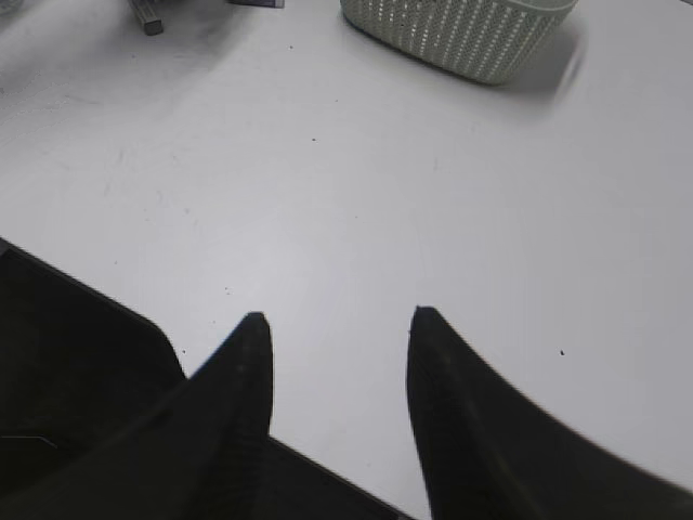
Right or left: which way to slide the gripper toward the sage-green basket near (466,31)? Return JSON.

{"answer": "right"}

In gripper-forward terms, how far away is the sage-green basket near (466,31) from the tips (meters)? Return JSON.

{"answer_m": 0.352}

